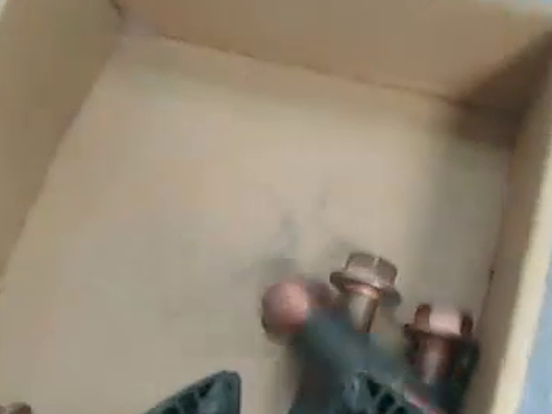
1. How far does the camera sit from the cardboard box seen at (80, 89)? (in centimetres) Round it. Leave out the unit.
24
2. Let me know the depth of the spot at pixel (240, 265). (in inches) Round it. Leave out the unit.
8
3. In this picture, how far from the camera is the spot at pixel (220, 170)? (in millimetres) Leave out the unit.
225
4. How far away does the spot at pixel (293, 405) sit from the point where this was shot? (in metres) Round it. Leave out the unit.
0.18
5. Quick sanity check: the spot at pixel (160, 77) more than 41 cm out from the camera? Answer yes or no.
No
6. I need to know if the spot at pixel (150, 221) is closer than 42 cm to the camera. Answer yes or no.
Yes
